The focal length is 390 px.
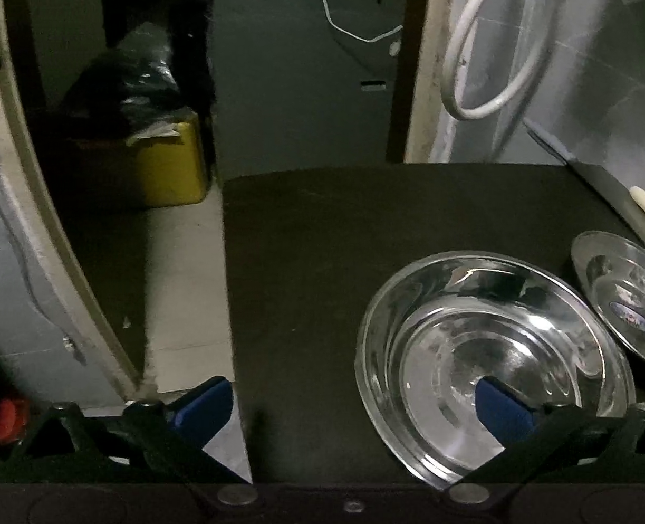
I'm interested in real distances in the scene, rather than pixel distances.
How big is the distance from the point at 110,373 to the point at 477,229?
2.987 feet

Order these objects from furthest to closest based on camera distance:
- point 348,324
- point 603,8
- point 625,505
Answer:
point 603,8 > point 348,324 > point 625,505

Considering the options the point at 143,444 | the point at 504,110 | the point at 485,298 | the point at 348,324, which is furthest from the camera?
the point at 504,110

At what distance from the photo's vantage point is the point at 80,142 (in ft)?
3.830

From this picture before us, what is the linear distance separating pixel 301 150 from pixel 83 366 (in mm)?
766

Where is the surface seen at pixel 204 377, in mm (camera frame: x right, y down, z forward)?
(-328, 313, 1019)

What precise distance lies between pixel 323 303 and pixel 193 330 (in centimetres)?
98.5

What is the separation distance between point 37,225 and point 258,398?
0.582 m

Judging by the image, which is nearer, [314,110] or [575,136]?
[575,136]

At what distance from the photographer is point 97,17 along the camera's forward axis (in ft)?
3.713

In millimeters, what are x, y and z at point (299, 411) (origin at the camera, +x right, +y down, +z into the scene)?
(-13, 75, 189)

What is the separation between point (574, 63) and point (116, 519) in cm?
63.6

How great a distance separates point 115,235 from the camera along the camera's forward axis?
1.418 meters

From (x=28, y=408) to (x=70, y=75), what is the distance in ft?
3.679

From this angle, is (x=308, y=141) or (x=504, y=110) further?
(x=308, y=141)

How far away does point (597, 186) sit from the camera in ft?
1.225

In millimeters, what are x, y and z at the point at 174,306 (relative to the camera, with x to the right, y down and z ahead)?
(-473, 138, 1186)

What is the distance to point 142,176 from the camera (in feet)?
4.465

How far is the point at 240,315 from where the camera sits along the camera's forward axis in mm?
233

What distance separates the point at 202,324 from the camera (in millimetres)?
1144

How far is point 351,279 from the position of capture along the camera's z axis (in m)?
0.259

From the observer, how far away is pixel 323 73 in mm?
854

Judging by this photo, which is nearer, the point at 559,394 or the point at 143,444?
the point at 143,444
